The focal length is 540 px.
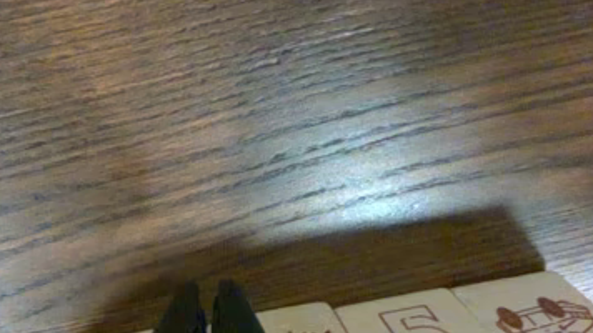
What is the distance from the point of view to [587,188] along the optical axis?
14.6 cm

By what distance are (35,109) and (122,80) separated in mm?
16

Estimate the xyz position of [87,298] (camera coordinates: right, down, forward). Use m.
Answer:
(-0.044, 0.028, 0.111)

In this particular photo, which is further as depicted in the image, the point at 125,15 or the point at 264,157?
the point at 264,157

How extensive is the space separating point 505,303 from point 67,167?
4.23 inches

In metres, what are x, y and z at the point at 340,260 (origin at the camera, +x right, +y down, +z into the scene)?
(0.009, 0.021, 0.129)

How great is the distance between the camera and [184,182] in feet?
0.35

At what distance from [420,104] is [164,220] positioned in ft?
0.19

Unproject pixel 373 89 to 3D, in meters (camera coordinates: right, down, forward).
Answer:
(0.015, -0.016, 0.110)

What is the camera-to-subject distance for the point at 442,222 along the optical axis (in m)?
0.14

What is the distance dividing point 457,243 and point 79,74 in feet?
0.32

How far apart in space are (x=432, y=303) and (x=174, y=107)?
0.08 m

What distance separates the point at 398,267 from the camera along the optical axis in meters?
0.14

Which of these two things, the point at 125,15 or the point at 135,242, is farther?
the point at 135,242

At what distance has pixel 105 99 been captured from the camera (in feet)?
0.30

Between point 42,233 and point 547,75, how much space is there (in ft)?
0.36

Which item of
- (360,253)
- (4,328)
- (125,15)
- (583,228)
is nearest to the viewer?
(125,15)

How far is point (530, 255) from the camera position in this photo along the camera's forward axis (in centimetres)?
15.1

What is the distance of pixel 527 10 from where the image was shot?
0.11 m

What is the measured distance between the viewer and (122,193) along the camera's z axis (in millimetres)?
102

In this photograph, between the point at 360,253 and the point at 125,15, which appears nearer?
the point at 125,15

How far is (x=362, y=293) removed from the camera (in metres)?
0.14

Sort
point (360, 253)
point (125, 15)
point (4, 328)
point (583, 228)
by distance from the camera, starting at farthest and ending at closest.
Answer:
point (583, 228)
point (360, 253)
point (4, 328)
point (125, 15)
